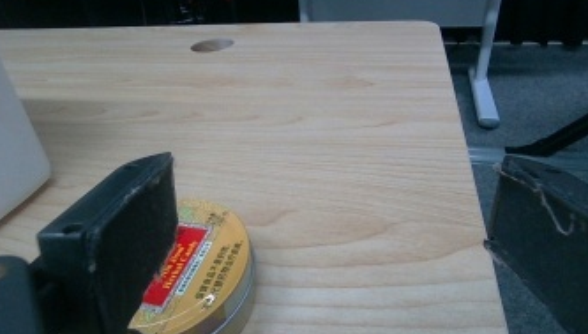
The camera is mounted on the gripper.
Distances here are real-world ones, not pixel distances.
As the crow flies, point [585, 82] to point [498, 128] is 631 millimetres.
The scene depth at point [366, 308] is 149 millimetres.
Between point [475, 211] and point [498, 128], the greater distance from the camera belongs to point [498, 128].
